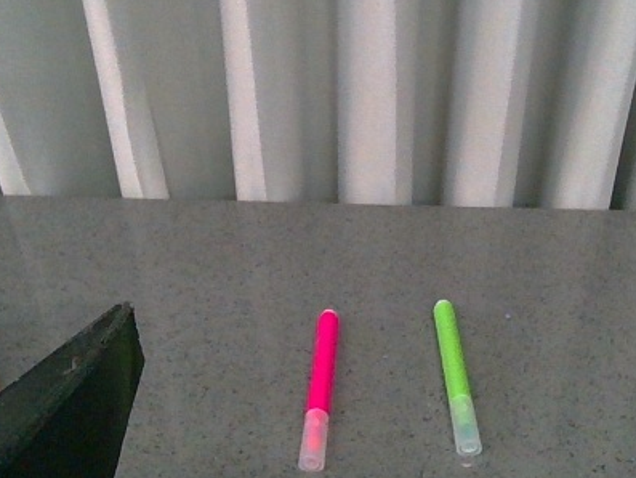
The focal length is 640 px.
Q1. What lateral offset separates the pink pen at [326, 350] from the gripper's fingertips?
A1. 1.8 cm to the left

Q2. Ignoring left-right and up-down, how far ahead of the fingers along the approach axis is the pink pen at [326, 350]?
A2. 25.7 cm

Q3. In the wrist-mounted camera's picture, how far above or below the tool's aim does the pink pen at [326, 350] appear?
A3. 26.1 cm down

